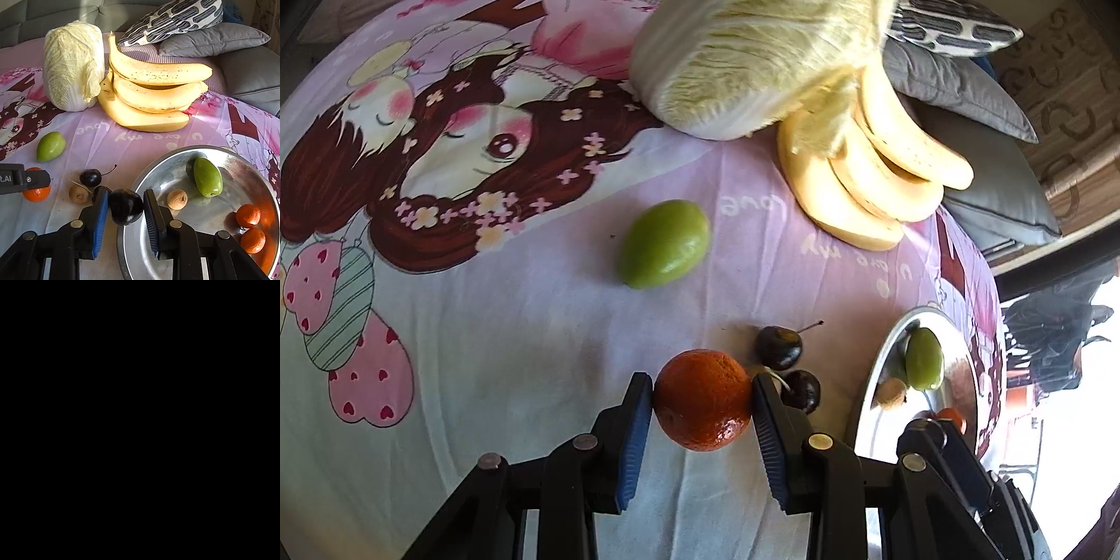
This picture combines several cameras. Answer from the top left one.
**How far apart, point to point, are the round steel bowl near (147,176) and the glossy dark fruit near (125,206)? (Unit: meters)**
About 0.072 m

**I need to know if the glossy dark fruit near (125,206) is closer than 0.2 m to the camera.**
Yes

**Tell me the distance from the viewpoint to the surface at (70,26). (Unit: meters)**
About 0.163 m

**Please tell me the depth of the round steel bowl near (147,176) as seen from the camera. (Unit: meters)**
About 0.184 m

